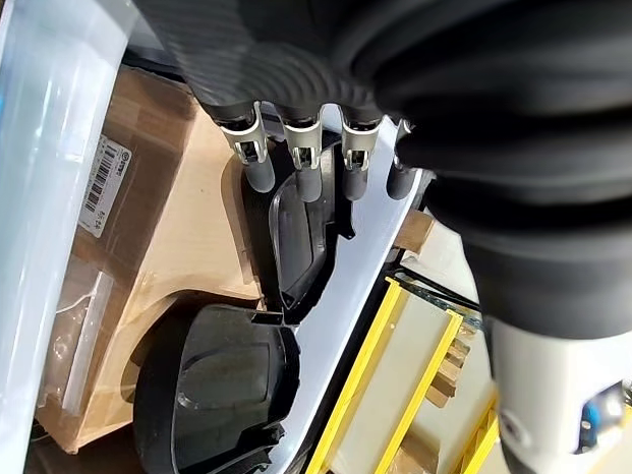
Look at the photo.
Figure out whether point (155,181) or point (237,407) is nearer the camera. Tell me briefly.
Point (155,181), I think.
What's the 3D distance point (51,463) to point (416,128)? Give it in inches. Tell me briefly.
About 14.5 in apart.
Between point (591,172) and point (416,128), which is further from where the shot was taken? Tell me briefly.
The farther one is point (416,128).
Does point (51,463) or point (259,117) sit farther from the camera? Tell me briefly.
It's point (51,463).
